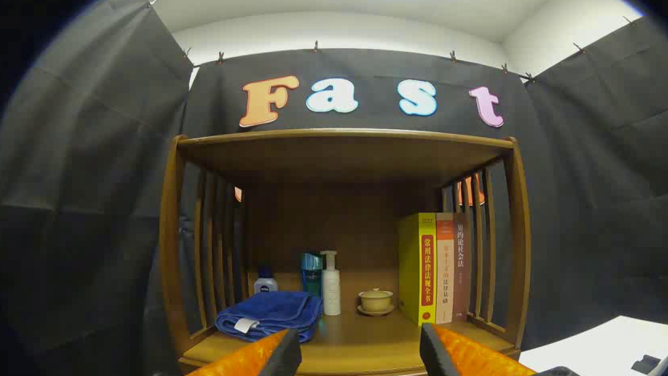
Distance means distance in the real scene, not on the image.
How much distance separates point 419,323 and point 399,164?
40.5 cm

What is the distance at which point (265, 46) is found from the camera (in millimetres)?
1352

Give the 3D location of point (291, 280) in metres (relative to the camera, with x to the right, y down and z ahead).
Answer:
(-0.122, 0.286, 0.661)

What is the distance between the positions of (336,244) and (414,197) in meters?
0.269

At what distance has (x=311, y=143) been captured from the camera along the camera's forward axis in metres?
0.415

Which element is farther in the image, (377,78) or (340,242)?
(377,78)

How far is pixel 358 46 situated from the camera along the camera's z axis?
1323 millimetres

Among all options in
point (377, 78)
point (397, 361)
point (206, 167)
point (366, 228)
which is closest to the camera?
point (397, 361)

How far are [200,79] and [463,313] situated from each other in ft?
5.584

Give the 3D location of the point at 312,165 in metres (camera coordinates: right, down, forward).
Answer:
(-0.045, -0.054, 0.532)

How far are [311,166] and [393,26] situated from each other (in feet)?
5.193

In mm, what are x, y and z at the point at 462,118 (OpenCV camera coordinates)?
(591, -399, 1078)

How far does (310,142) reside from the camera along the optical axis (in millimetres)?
411

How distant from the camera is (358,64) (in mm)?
1187

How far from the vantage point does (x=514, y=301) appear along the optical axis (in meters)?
0.313

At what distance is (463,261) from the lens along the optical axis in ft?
1.630

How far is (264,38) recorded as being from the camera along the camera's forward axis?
1386 millimetres

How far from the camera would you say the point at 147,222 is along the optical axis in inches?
32.05

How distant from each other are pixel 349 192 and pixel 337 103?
0.603m

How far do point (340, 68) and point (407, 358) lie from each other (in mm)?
1340

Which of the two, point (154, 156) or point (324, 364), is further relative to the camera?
point (154, 156)

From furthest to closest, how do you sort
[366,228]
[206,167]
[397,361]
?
1. [366,228]
2. [206,167]
3. [397,361]

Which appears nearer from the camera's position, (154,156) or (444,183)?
(444,183)
